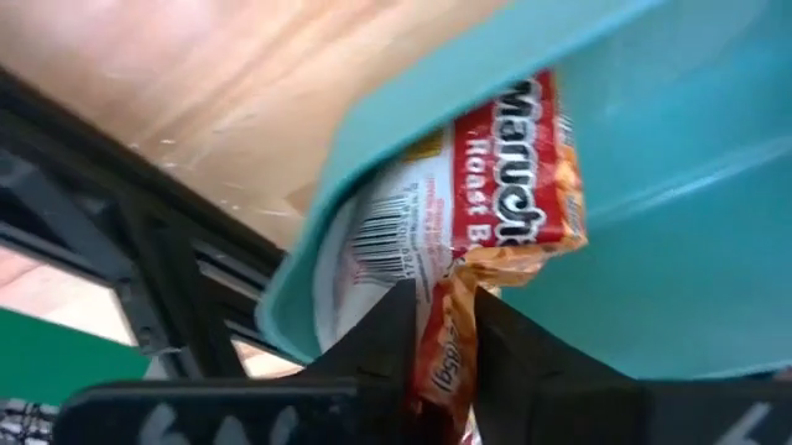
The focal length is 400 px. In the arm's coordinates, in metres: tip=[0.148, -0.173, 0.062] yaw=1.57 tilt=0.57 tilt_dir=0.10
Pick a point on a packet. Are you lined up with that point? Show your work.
Packet: pixel (465, 214)
Spot straight below the gripper: (415, 136)
Error right in the picture ≈ 0.005 m
Error up in the picture ≈ 0.028 m, ignoring height (the point only appears below the landing spot because of the viewpoint)
Picture right, in the arm's axes = (cos(yaw), sin(yaw)) = (cos(1.57), sin(1.57)) = (0.001, 1.000)
Picture up, in the arm's axes = (-sin(yaw), cos(yaw)) = (-1.000, 0.001)
Move = error right · picture right + error up · picture up = 0.005 · (0.001, 1.000) + 0.028 · (-1.000, 0.001) = (-0.028, 0.005) m
Goal = tip + move = (0.148, -0.173) + (-0.028, 0.005) = (0.120, -0.168) m
Length of the move = √((-0.028)² + 0.005²) = 0.028 m
Lined up (within 0.02 m)? 0.028 ≥ 0.02, so no
